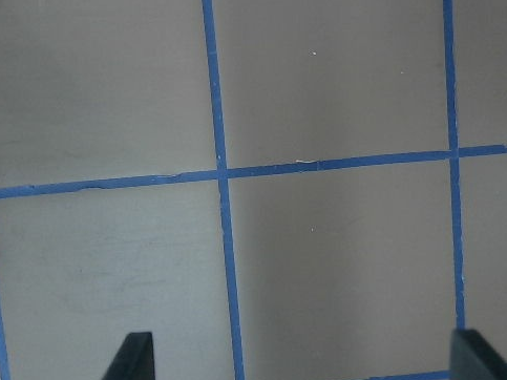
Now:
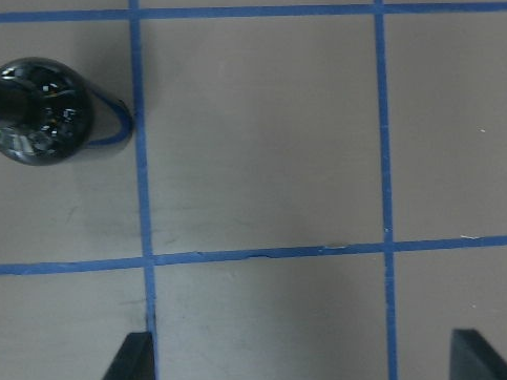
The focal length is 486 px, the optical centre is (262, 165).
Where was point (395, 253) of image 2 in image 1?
[229, 180]
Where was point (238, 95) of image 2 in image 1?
[60, 26]
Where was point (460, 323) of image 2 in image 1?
[300, 247]
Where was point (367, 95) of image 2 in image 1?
[192, 21]
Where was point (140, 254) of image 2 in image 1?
out of view
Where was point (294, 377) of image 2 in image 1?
[134, 305]
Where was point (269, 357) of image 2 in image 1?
[108, 286]
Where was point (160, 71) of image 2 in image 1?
out of view
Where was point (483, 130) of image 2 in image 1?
[314, 53]
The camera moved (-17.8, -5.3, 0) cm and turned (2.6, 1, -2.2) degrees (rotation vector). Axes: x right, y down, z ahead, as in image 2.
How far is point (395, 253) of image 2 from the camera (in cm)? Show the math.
In image 1: (229, 180)
Lens distortion: small
Without the rotation = (229, 180) rotated by (-2.6, -1, 2.2) degrees = (219, 201)
Shift in x = 219 − 395 = -176 px
Pixels from centre = 219 − 262 = -43 px
Depth = (focal length × move right − pixels from centre × move ahead) / shift = (486 × (-17.8) − (-43) × 0) / (-176) = (-8650.8 − 0) / (-176) = -8650.8 / (-176) = 49.2 cm
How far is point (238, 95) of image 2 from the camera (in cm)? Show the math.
In image 1: (60, 26)
Lens distortion: small
Without the rotation = (60, 26) rotated by (-2.6, -1, 2.2) degrees = (58, 41)
Shift in x = 58 − 238 = -180 px
Pixels from centre = 58 − 262 = -204 px
Depth = (focal length × move right − pixels from centre × move ahead) / shift = (486 × (-17.8) − (-204) × 0) / (-180) = (-8650.8 − 0) / (-180) = -8650.8 / (-180) = 48.1 cm
